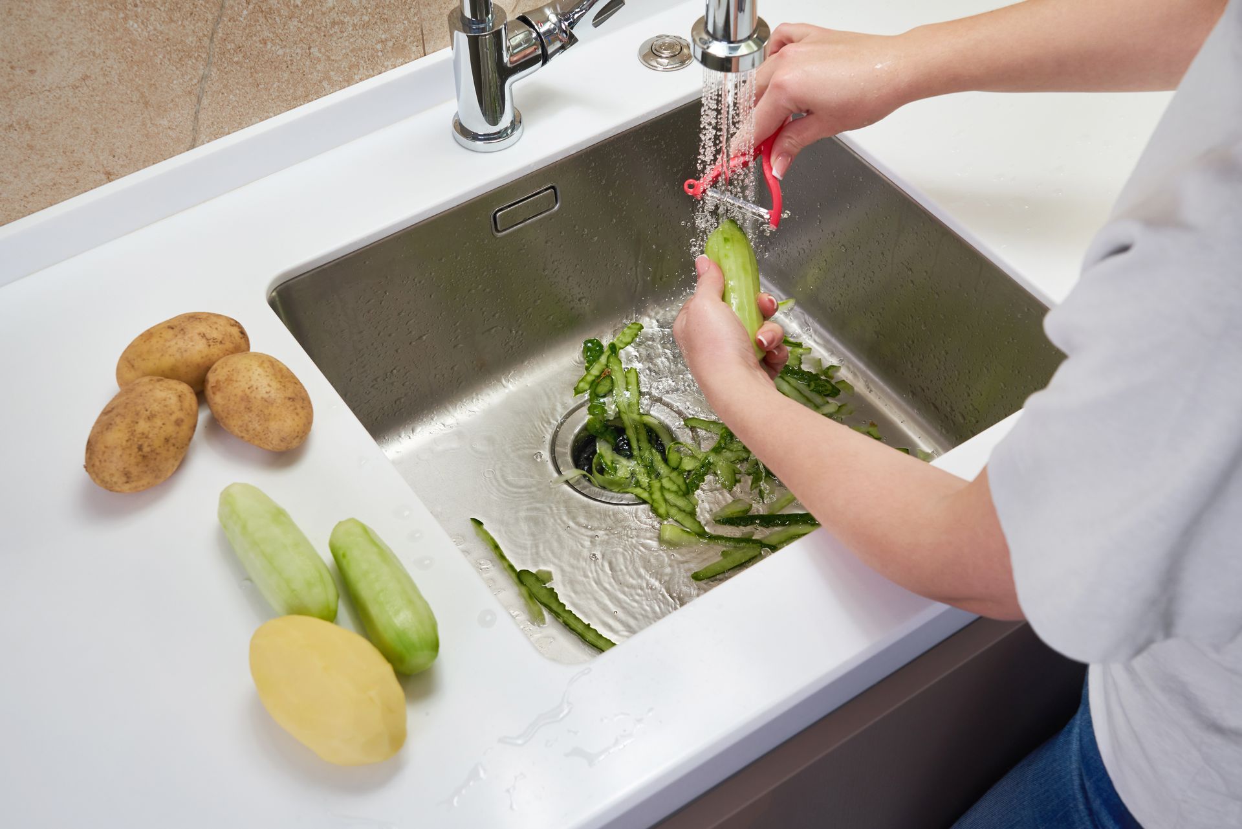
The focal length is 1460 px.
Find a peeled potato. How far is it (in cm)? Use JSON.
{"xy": [328, 690], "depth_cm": 79.7}
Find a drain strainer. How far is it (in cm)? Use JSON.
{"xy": [583, 452], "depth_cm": 122.6}
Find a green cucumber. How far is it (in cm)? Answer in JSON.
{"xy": [385, 598], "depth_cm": 84.8}
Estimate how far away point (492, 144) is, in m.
1.17
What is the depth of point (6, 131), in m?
1.04
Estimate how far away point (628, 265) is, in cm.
129.0
